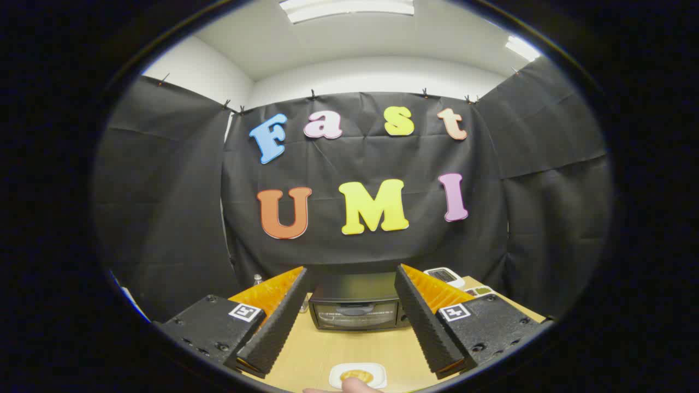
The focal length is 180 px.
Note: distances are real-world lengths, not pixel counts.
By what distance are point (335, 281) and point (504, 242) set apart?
1.11m

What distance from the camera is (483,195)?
0.91m

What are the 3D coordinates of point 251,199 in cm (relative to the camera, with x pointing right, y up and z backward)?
(-59.0, 2.9, -91.3)

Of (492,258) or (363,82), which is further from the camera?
(363,82)

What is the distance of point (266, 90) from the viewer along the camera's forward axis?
4.799ft

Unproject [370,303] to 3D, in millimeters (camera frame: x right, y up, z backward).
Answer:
(48, -331, -443)

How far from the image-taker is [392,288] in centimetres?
52.2

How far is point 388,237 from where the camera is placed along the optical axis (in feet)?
2.89

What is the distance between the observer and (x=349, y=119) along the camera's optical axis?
1012 mm

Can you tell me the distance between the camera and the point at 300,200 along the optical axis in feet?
3.01

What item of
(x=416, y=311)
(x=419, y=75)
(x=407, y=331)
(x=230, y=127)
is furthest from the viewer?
(x=419, y=75)

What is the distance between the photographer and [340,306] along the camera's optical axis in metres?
0.45

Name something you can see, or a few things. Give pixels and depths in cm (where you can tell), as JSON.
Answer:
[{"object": "toaster oven", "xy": [356, 307], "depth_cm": 44.5}, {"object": "tabletop", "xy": [322, 349]}, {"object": "small white dish", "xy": [377, 376]}]

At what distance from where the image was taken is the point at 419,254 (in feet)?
2.81

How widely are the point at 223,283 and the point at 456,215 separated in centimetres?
141.9

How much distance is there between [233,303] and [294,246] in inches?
33.81

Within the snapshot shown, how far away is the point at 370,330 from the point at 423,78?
2224mm

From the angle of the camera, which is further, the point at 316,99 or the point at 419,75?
the point at 419,75
